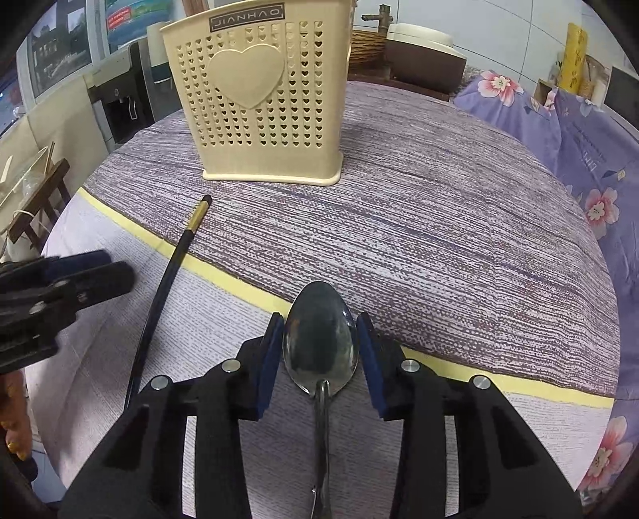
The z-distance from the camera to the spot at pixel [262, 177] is 0.203 m.
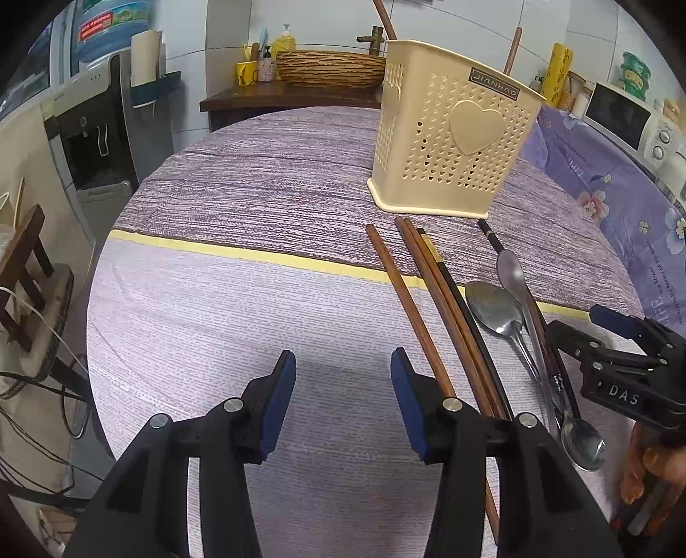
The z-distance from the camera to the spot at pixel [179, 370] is 0.122 m.
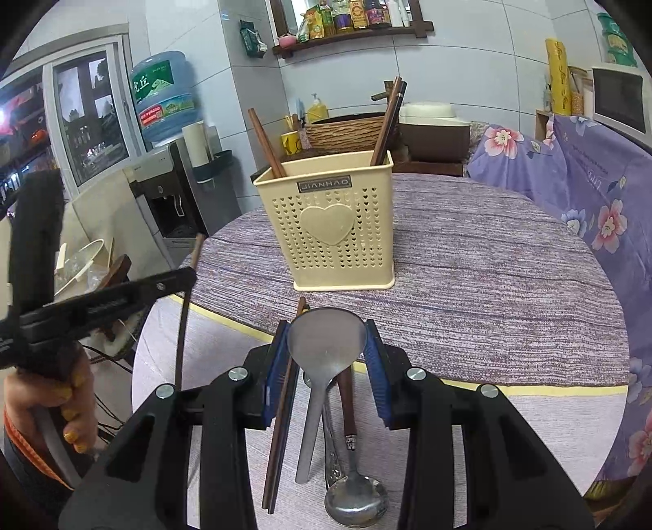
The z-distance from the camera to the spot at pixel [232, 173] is 1.036 m.
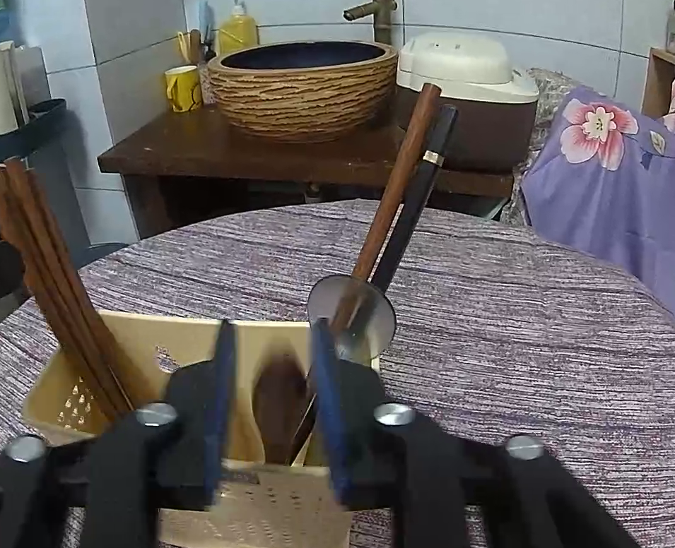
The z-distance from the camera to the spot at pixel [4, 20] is 0.596 m.
